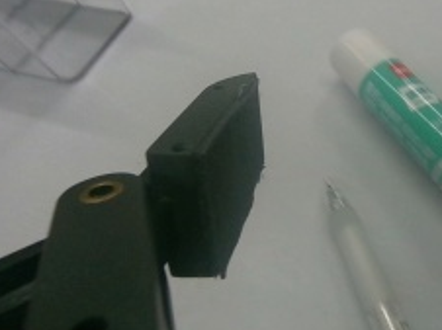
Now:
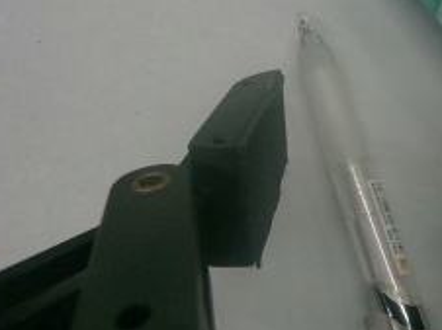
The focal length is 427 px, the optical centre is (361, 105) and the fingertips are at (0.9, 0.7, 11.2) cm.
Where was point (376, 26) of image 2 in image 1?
[385, 183]
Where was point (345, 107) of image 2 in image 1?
[370, 256]
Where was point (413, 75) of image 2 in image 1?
[418, 222]
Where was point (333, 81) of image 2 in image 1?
[359, 236]
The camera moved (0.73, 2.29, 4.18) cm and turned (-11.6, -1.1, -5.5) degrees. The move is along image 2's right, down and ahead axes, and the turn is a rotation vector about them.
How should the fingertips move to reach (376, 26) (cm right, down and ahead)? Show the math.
Match in image 1: (385, 183)
Lens distortion: small
Without the rotation = (385, 183) rotated by (11.6, 1.1, 5.5) degrees = (389, 98)
Parallax in y = 98 - 26 = 72 px
Pixels from centre = 98 - 105 = -7 px
Depth = (focal length × move down - pixels from centre × move ahead) / parallax = (427 × 2.29 - (-7) × 4.18) / 72 = (977.83 - (-29.26)) / 72 = 1007.09 / 72 = 14.0 cm
Right of the camera = (x - centre x) × depth / focal length = (376 - 361) × 14.0 / 427 = 0.5 cm
Down from the camera = (y - centre y) × depth / focal length = (26 - 105) × 14.0 / 427 = -2.6 cm
From the fingertips = (right, down, depth) - fingertips = (0.5, -2.6, 14.0) - (0.9, 0.7, 11.2) = (-0.4, -3.3, 2.8) cm
Between the fingers? no
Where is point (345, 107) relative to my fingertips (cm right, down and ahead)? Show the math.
Match in image 1: (370, 256)
Lens distortion: small
Without the rotation = (370, 256) rotated by (11.6, 1.1, 5.5) degrees = (368, 165)
Parallax in y = 165 - 107 = 58 px
Pixels from centre = 165 - 105 = 60 px
Depth = (focal length × move down - pixels from centre × move ahead) / parallax = (427 × 2.29 - 60 × 4.18) / 58 = (977.83 - 250.8) / 58 = 727.03 / 58 = 12.5 cm
Right of the camera = (x - centre x) × depth / focal length = (345 - 361) × 12.5 / 427 = -0.5 cm
Down from the camera = (y - centre y) × depth / focal length = (107 - 105) × 12.5 / 427 = 0.1 cm
From the fingertips = (right, down, depth) - fingertips = (-0.5, 0.1, 12.5) - (0.9, 0.7, 11.2) = (-1.4, -0.6, 1.3) cm
Between the fingers? maybe
